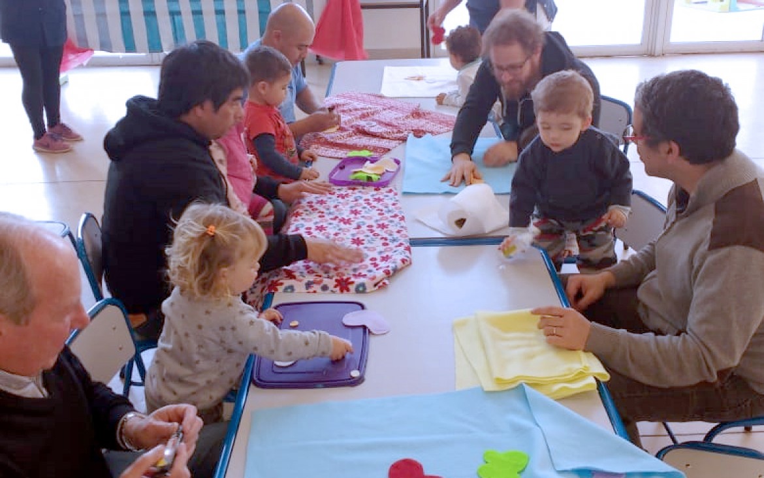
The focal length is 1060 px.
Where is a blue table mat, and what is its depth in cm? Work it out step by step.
Location: (439, 164)
Edge pixels: (405, 162), (514, 171)
Span in pixels = √((514 − 405)² + (171 − 162)²) = 109 px
Real span ≈ 36.8 cm
Depth = focal length × real span / span in pixels = 1060 × 36.8 / 109 = 357.9 cm
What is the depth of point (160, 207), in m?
2.887
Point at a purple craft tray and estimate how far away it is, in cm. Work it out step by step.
Location: (318, 364)
Edge pixels: (258, 386), (364, 307)
Span in pixels = √((364 − 258)² + (386 − 307)²) = 132 px
Real span ≈ 31.2 cm
Depth = focal length × real span / span in pixels = 1060 × 31.2 / 132 = 250.5 cm
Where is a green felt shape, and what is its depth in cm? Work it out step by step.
Location: (503, 464)
Edge pixels: (477, 469), (527, 460)
Span in pixels = √((527 − 477)² + (469 − 460)²) = 51 px
Real span ≈ 10.6 cm
Depth = focal length × real span / span in pixels = 1060 × 10.6 / 51 = 220.3 cm
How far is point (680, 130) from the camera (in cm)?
258.0
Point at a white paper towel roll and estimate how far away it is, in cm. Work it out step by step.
Location: (467, 213)
Edge pixels: (419, 220), (506, 209)
Span in pixels = √((506 − 419)² + (220 − 209)²) = 88 px
Real span ≈ 25.4 cm
Depth = focal length × real span / span in pixels = 1060 × 25.4 / 88 = 306.0 cm
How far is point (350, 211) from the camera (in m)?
3.249
